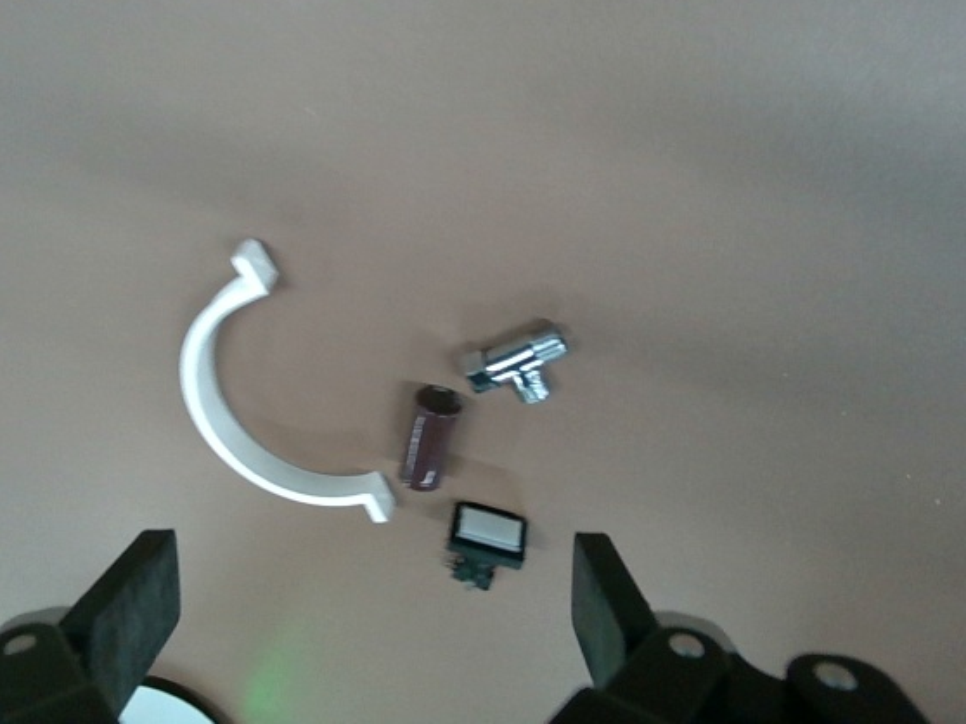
Project the centers of the white curved clip and the dark brown cylinder at (437,402) onto the image's horizontal axis. Which end of the resulting interval, right or left, comes from the white curved clip? Answer: left
Starting from the centre of the picture, which direction leads toward the white curved clip, left or right? Answer: left
